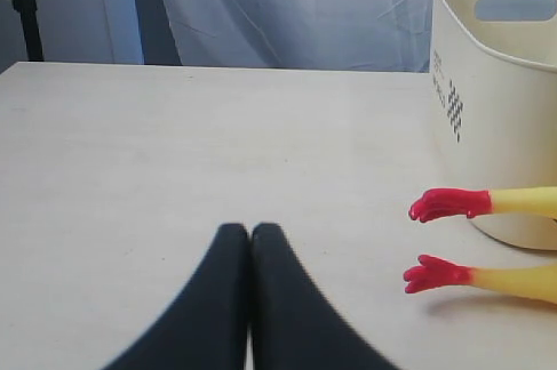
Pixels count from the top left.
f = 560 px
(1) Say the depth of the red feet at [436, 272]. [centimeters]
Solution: 34.4cm.
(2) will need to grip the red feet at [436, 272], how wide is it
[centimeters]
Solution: 1.7cm.
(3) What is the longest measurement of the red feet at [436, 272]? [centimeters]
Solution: 3.9cm.
